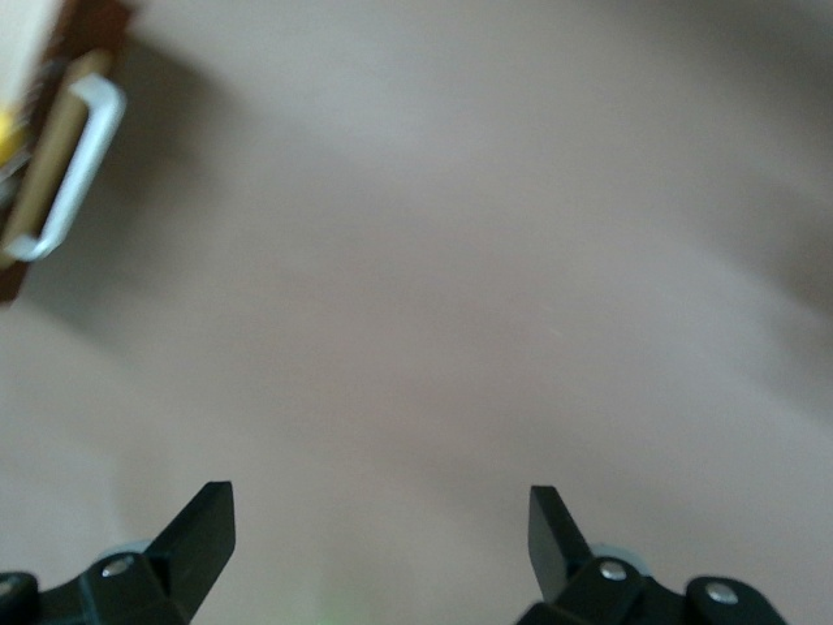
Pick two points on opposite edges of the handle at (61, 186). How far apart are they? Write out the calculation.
True size ≈ 17.9 cm
Edges: (32, 261), (105, 79)
Size in pixels = √((105 − 32)² + (261 − 79)²) = 196 px
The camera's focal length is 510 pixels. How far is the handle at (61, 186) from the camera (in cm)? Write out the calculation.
Depth = focal length × true size / size in pixels = 510 × 17.9 / 196 = 46.6 cm
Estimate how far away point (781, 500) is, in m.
0.59
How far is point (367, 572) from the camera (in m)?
0.65
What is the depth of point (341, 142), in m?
0.56
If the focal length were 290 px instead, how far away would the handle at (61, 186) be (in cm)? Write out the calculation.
Depth = focal length × true size / size in pixels = 290 × 17.9 / 196 = 26.5 cm
